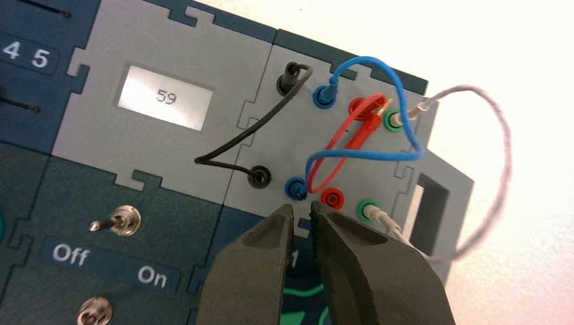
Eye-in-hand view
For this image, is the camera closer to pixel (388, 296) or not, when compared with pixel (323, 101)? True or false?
true
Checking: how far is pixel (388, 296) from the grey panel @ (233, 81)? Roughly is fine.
140 millimetres
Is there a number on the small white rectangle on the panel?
Yes, there is.
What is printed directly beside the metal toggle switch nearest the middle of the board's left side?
The words "Off" and "On" are printed just below that toggle switch.
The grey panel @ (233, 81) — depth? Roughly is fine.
171 millimetres
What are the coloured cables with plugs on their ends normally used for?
Making electrical connections between sockets
